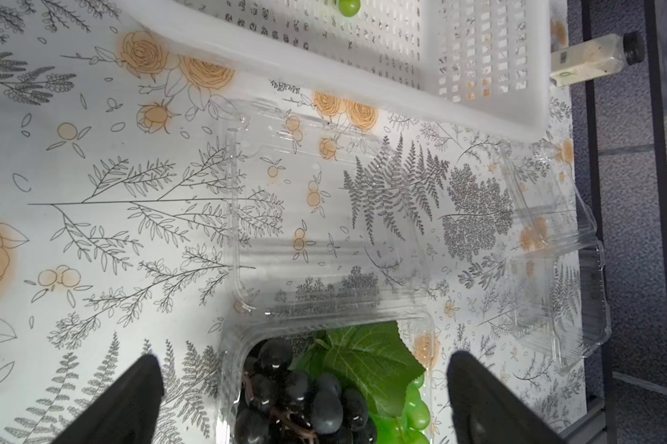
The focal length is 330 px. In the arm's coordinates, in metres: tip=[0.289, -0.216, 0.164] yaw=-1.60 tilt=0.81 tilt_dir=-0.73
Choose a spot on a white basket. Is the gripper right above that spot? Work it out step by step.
White basket: pixel (442, 51)
Going straight down, the gripper lands at: (173, 286)
Gap right in the picture ~ 0.259 m
Gap up in the picture ~ 0.207 m
Picture right, in the arm's axes = (cos(yaw), sin(yaw)) = (cos(-1.60), sin(-1.60)) = (-0.029, -1.000)
Picture up, in the arm's axes = (-sin(yaw), cos(yaw)) = (1.000, -0.029)
Move = gap right * picture right + gap up * picture up = 0.259 * (-0.029, -1.000) + 0.207 * (1.000, -0.029) = (0.199, -0.265) m
Goal = tip + move = (0.289, -0.216) + (0.199, -0.265) = (0.488, -0.481) m
Length of the move = sqrt(0.199**2 + (-0.265)**2) = 0.331 m
Lined up (within 0.02 m)? 0.331 >= 0.02, so no
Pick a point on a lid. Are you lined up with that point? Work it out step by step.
Lid: pixel (323, 250)
Going straight down, the gripper lands at: (173, 286)
Gap right in the picture ~ 0.120 m
Gap up in the picture ~ 0.015 m
Picture right, in the arm's axes = (cos(yaw), sin(yaw)) = (cos(-1.60), sin(-1.60)) = (-0.029, -1.000)
Picture up, in the arm's axes = (-sin(yaw), cos(yaw)) = (1.000, -0.029)
Move = gap right * picture right + gap up * picture up = 0.120 * (-0.029, -1.000) + 0.015 * (1.000, -0.029) = (0.012, -0.120) m
Goal = tip + move = (0.289, -0.216) + (0.012, -0.120) = (0.301, -0.336) m
Length of the move = sqrt(0.012**2 + (-0.120)**2) = 0.121 m
Lined up (within 0.02 m)? 0.121 >= 0.02, so no
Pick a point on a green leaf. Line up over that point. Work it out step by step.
Green leaf: pixel (369, 358)
Going straight down, the gripper lands at: (173, 286)
Gap right in the picture ~ 0.123 m
Gap up in the picture ~ -0.051 m
Picture right, in the arm's axes = (cos(yaw), sin(yaw)) = (cos(-1.60), sin(-1.60)) = (-0.029, -1.000)
Picture up, in the arm's axes = (-sin(yaw), cos(yaw)) = (1.000, -0.029)
Move = gap right * picture right + gap up * picture up = 0.123 * (-0.029, -1.000) + (-0.051) * (1.000, -0.029) = (-0.055, -0.122) m
Goal = tip + move = (0.289, -0.216) + (-0.055, -0.122) = (0.234, -0.338) m
Length of the move = sqrt((-0.055)**2 + (-0.122)**2) = 0.134 m
Lined up before the move (within 0.02 m)? 0.134 >= 0.02, so no
